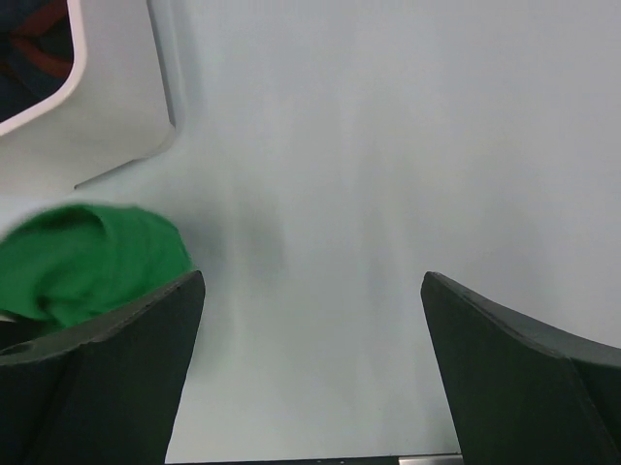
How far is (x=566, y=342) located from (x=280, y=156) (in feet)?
1.26

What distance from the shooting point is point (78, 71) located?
12.12 inches

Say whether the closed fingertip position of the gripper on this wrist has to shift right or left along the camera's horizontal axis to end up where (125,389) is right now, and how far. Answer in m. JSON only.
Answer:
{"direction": "left", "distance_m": 0.043}

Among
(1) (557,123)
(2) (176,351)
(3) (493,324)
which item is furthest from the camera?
(1) (557,123)

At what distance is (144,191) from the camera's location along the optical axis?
0.48m

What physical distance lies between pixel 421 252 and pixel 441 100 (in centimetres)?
16.2

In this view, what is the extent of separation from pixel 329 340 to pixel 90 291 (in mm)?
224

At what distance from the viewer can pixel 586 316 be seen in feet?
1.10

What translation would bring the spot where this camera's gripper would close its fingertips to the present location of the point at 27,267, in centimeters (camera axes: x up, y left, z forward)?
(-0.6, 20.0, 11.3)

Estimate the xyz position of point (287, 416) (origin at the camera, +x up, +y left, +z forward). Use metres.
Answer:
(-0.189, 0.028, 0.392)

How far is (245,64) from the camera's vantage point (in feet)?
1.52

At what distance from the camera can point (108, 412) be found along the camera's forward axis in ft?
0.27

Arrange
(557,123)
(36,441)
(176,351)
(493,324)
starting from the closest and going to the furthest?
(36,441) < (493,324) < (176,351) < (557,123)

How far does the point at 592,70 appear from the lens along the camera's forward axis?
361mm

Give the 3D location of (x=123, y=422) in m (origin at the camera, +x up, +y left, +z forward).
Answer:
(-0.044, 0.045, 0.088)

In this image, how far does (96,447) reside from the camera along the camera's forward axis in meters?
0.08

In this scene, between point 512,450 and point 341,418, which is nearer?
point 512,450

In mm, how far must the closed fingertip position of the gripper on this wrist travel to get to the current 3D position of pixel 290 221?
274

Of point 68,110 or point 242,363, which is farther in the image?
point 242,363

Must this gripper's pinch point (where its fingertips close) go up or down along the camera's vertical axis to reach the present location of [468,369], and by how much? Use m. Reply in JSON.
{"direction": "down", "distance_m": 0.021}

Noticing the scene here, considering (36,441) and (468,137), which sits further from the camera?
(468,137)

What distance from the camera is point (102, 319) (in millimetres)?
92

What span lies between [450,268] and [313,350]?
0.16m

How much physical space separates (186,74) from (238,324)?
323 mm

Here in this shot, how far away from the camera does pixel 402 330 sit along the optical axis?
0.37 metres

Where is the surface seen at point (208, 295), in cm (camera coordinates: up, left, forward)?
(-7.0, 12.2, 43.5)
